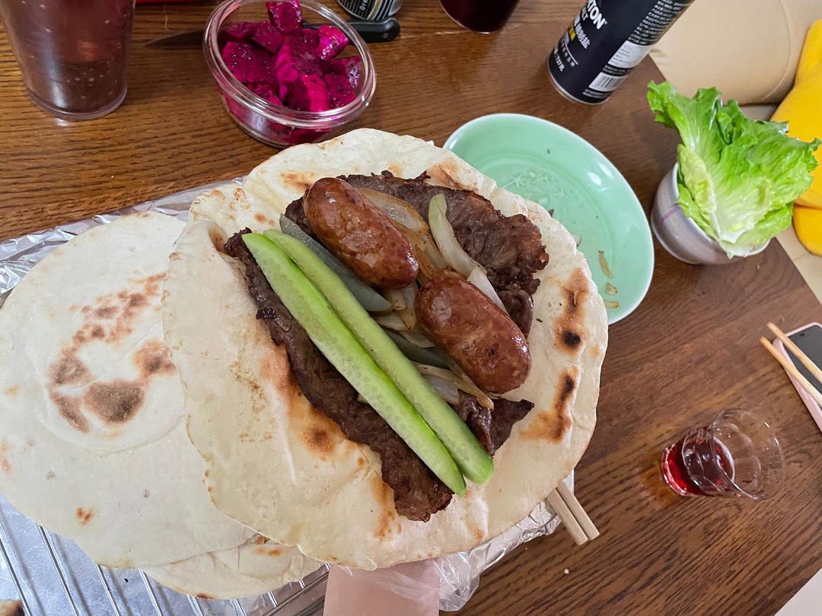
Question: the browned flatbread at (310,449) how wide
I need it in cm.
Answer: about 19.5 cm

Question: Who's closer to the camera, the romaine lettuce at (733,166) or the shot glass at (726,458)?
Answer: the shot glass

Question: open gripper how much for the romaine lettuce at (733,166) in cm?
Answer: about 10.5 cm

Question: Would you mind estimating how wide the shot glass at (726,458) is in cm?
Answer: about 5.6 cm

Question: What's the range from the camera to the celadon green plate at (568,195) in cm?
Answer: about 51.6 cm

Question: What's the actual width across the green cucumber stick at (351,357) in cm?
Answer: about 1.3 cm

